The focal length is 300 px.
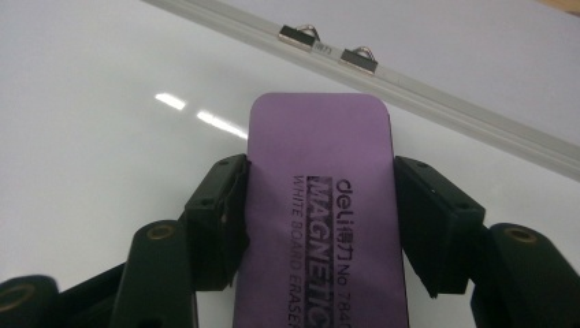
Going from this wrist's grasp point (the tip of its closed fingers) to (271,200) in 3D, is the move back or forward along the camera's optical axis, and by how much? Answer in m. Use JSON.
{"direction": "back", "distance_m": 0.027}

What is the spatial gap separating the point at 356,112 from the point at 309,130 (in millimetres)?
16

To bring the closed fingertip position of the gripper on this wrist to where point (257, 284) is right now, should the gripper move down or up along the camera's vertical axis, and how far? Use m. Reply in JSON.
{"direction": "down", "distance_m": 0.026}

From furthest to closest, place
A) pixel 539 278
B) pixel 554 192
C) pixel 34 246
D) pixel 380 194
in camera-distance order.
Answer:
pixel 554 192, pixel 34 246, pixel 380 194, pixel 539 278

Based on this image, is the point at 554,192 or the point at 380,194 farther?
the point at 554,192

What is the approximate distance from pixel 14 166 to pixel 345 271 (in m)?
0.141

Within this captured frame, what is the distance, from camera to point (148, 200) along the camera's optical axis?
0.123 metres

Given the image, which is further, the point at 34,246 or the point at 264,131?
the point at 34,246

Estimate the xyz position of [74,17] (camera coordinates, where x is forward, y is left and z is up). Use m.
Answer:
(0.151, 0.110, 0.075)

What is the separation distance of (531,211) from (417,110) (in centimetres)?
6.7

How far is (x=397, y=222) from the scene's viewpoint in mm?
83

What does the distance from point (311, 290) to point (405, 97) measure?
0.353 ft

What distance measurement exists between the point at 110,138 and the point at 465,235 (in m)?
0.138

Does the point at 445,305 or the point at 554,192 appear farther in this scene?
the point at 554,192

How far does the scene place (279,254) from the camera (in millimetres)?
81

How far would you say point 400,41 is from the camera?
170mm

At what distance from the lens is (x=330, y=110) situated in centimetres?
9.3

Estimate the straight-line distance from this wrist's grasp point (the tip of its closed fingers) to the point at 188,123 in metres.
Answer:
0.064

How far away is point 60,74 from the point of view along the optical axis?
139 millimetres

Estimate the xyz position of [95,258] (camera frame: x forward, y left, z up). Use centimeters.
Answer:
(11.4, 7.5, -3.7)

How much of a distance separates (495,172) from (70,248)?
0.184 metres

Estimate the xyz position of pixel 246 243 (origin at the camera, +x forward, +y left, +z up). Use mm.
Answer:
(83, 12, -22)

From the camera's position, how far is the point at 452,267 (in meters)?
0.068

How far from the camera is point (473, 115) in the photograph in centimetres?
14.5

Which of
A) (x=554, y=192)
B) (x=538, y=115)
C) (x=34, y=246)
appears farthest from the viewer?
(x=538, y=115)

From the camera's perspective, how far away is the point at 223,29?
15.3cm

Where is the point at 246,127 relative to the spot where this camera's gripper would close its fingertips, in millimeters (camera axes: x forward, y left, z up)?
(23, 28, 23)
